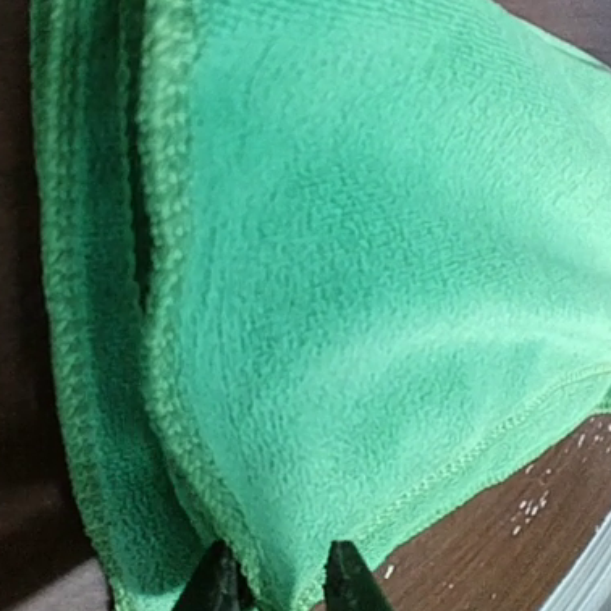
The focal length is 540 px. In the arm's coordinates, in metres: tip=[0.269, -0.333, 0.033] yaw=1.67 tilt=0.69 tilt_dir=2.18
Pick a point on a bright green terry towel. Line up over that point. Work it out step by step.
Bright green terry towel: at (362, 228)
Spot straight below the gripper: (282, 566)
Error right in the image ~ 0.023 m
Error up in the image ~ 0.062 m
Image right, in the arm's axes = (cos(yaw), sin(yaw)) = (cos(1.67), sin(1.67)) = (-0.099, 0.995)
Image up, in the arm's axes = (-sin(yaw), cos(yaw)) = (-0.995, -0.099)
Move = error right * image right + error up * image up = 0.023 * (-0.099, 0.995) + 0.062 * (-0.995, -0.099) = (-0.064, 0.017) m
Goal = tip + move = (0.269, -0.333) + (-0.064, 0.017) = (0.205, -0.316) m
Distance to move = sqrt((-0.064)**2 + 0.017**2) = 0.066 m
Already lined up (within 0.02 m)? 0.066 >= 0.02, so no
